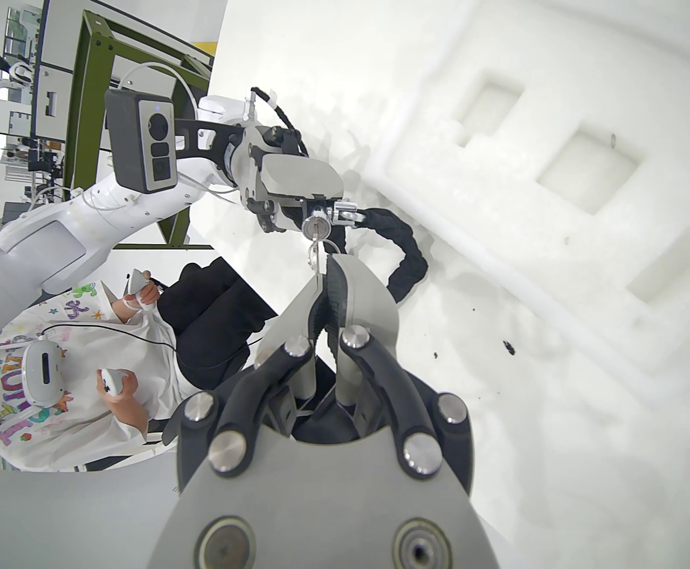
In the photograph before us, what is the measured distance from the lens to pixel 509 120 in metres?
0.194

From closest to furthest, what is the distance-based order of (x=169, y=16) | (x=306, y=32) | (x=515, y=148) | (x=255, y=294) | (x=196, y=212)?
(x=515, y=148), (x=306, y=32), (x=196, y=212), (x=255, y=294), (x=169, y=16)

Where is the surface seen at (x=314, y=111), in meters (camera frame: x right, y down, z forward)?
(-0.030, -0.231, 0.354)

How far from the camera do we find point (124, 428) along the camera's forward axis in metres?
0.703

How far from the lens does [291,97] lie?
378 mm

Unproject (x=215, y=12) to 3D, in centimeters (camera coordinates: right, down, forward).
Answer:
(-83.5, -185.4, 166.5)

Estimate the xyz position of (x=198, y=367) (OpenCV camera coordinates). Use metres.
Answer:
(-0.414, 0.273, 0.769)

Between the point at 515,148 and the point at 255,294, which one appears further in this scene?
the point at 255,294

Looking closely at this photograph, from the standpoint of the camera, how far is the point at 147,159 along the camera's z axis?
0.179 meters

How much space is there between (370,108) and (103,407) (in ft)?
3.184

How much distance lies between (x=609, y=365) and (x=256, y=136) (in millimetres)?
322

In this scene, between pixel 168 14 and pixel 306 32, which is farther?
pixel 168 14

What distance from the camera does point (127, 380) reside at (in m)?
0.699

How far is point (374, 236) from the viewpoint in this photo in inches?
12.62

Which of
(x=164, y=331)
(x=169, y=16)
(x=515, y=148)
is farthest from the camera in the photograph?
(x=169, y=16)

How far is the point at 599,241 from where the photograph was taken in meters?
0.168

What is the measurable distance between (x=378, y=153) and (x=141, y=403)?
93.8 cm

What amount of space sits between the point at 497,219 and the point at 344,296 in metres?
0.173

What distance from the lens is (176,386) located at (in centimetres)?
79.4

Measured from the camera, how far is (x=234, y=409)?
0.064m

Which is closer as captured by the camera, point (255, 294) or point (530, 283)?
point (530, 283)

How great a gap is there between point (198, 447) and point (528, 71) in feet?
0.967

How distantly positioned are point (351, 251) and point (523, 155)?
8.21 inches
